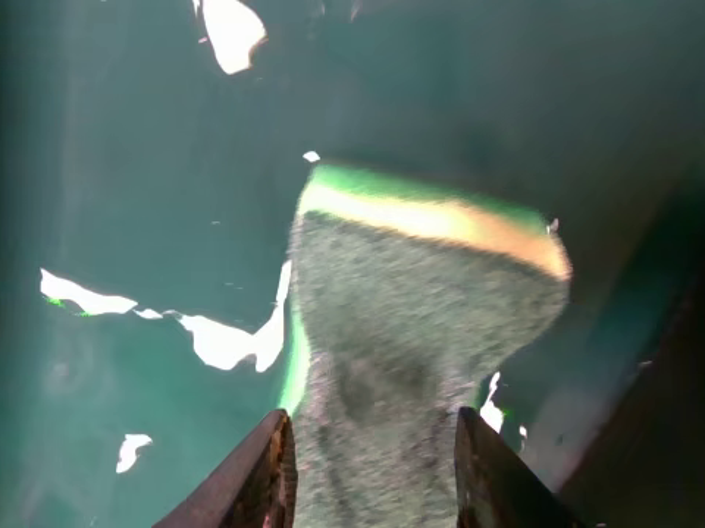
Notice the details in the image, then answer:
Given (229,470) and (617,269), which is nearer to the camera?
(229,470)

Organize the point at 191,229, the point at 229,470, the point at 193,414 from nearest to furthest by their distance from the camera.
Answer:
the point at 229,470
the point at 191,229
the point at 193,414

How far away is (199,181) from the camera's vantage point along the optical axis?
0.112 m

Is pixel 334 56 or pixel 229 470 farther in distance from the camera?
pixel 334 56

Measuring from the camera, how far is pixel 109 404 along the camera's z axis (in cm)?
14.1

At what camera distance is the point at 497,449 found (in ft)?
0.239

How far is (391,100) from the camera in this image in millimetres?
102

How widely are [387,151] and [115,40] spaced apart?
61 millimetres

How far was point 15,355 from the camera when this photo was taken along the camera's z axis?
0.136m

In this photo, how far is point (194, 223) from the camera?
117mm

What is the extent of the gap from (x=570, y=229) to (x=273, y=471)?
0.083 m

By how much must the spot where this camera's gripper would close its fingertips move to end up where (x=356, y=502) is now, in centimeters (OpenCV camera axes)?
(-0.3, 2.5, 2.2)

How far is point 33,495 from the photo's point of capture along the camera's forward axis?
159mm

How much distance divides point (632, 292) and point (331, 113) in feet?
0.281

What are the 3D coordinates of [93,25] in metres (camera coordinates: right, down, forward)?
(-0.053, -0.049, 0.100)

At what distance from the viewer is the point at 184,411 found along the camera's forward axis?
14.1 centimetres

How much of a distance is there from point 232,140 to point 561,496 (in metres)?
0.137

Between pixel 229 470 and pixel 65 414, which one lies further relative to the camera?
pixel 65 414

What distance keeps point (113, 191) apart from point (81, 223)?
1.3 cm

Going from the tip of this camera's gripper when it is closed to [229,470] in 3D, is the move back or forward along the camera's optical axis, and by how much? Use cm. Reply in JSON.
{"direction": "back", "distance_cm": 2.6}

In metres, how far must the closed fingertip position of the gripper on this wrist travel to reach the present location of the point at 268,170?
0.062

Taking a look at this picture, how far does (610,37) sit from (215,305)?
4.31 inches

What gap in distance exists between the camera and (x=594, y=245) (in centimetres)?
11.2

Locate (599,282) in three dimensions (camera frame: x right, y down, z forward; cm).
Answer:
(6.2, 0.5, 11.5)

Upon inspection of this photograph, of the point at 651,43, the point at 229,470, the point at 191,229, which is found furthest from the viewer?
the point at 191,229

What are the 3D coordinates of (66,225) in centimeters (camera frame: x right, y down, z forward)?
(-6.9, -0.9, 11.9)

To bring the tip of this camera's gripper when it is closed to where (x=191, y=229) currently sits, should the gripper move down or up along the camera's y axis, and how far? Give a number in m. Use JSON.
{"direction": "up", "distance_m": 0.042}
